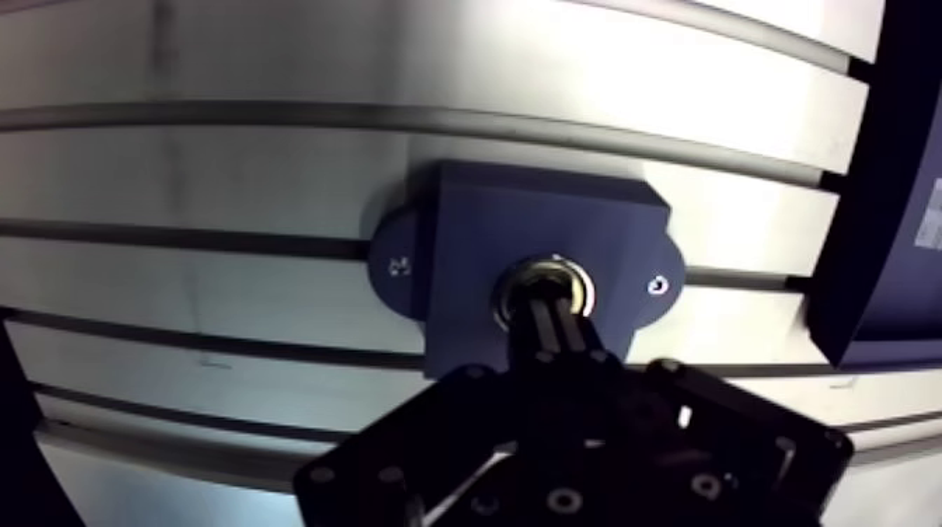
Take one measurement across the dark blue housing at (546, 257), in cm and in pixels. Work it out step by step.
Actual size ≈ 11.3 cm
Opposite edges: (369, 276), (674, 244)
Size in pixels = √((674 - 369)² + (276 - 244)²) = 307 px
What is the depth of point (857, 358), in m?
0.193
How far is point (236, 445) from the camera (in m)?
0.246
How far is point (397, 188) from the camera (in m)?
0.184
